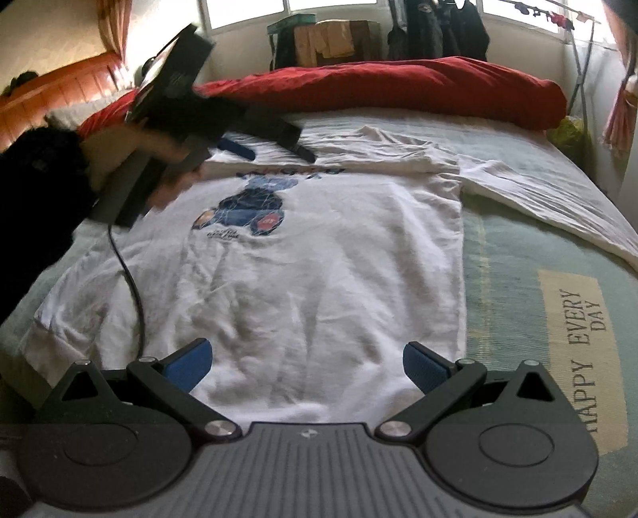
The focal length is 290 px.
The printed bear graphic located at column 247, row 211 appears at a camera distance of 29.8 centimetres.
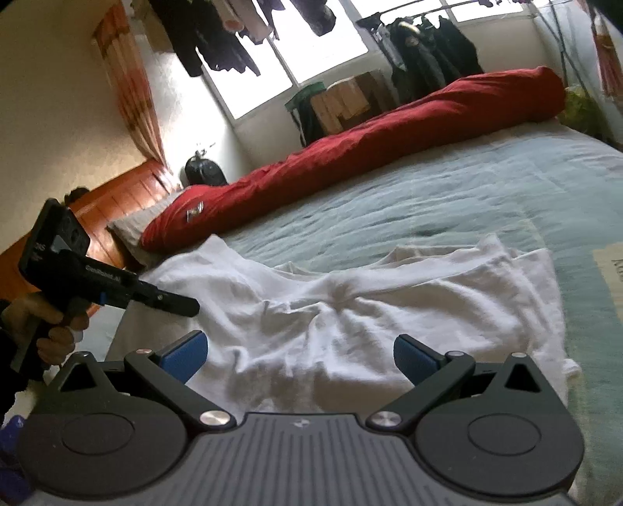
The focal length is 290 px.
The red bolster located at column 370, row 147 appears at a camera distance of 72.9 centimetres.
